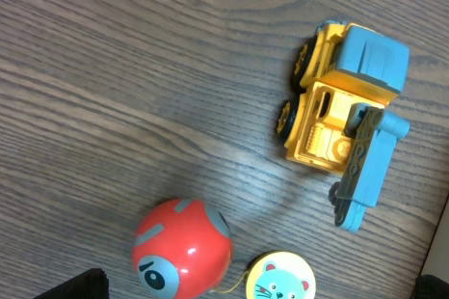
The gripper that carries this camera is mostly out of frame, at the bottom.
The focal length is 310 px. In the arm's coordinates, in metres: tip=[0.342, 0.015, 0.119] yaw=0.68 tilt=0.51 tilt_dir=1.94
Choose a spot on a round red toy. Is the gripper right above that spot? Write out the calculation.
Round red toy: pixel (182, 250)
Where the gripper would land: (235, 235)
Error right in the picture: about -0.029 m
Error up in the picture: about -0.004 m
Picture right, in the arm's axes = (cos(yaw), sin(yaw)) = (cos(0.68), sin(0.68)) = (0.778, 0.629)
Picture up, in the arm's axes = (-sin(yaw), cos(yaw)) = (-0.629, 0.778)
Move = error right * picture right + error up * picture up = -0.029 * (0.778, 0.629) + (-0.004) * (-0.629, 0.778) = (-0.020, -0.021) m
Goal = tip + move = (0.342, 0.015) + (-0.020, -0.021) = (0.322, -0.006) m
Length of the move = sqrt((-0.020)^2 + (-0.021)^2) = 0.029 m
Lined up (within 0.02 m)? 0.029 >= 0.02, so no
